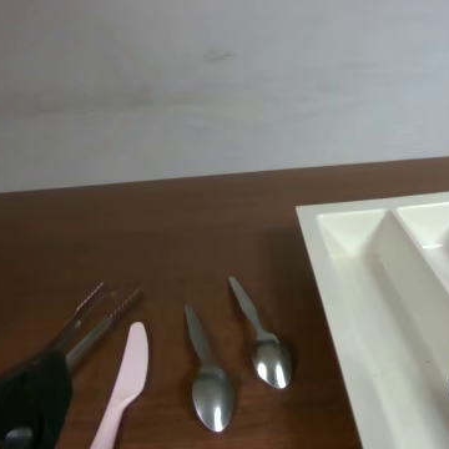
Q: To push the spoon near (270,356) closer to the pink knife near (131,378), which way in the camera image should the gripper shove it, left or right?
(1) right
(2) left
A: 2
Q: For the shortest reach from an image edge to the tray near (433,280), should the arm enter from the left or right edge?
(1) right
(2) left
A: 1
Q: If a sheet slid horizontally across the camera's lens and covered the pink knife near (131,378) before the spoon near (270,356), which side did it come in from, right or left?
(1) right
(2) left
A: 2
